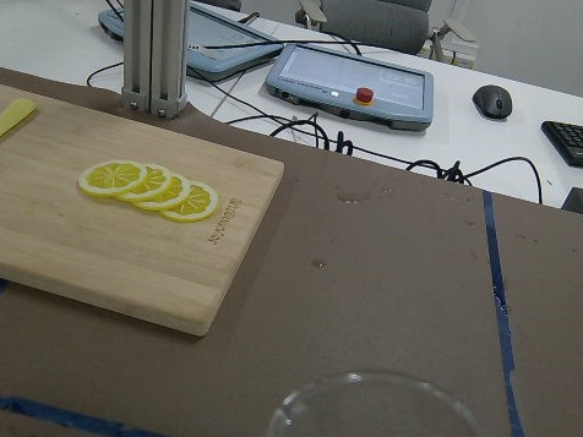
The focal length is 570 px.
**Of the surface at column 59, row 355 and the surface at column 502, row 178, which lies nearer to the camera?**
The surface at column 59, row 355

**How far do you reckon the surface at column 385, row 126 is from the surface at column 528, row 91?**
45.9cm

**Can you tell if the surface at column 218, row 246 is closer to the camera than the surface at column 528, row 91?**
Yes

**Which object lies further away from the lens, the surface at column 385, row 126 or the surface at column 147, row 76?**
The surface at column 385, row 126

**does the camera sit more than 75cm from the surface at column 63, row 205**
No

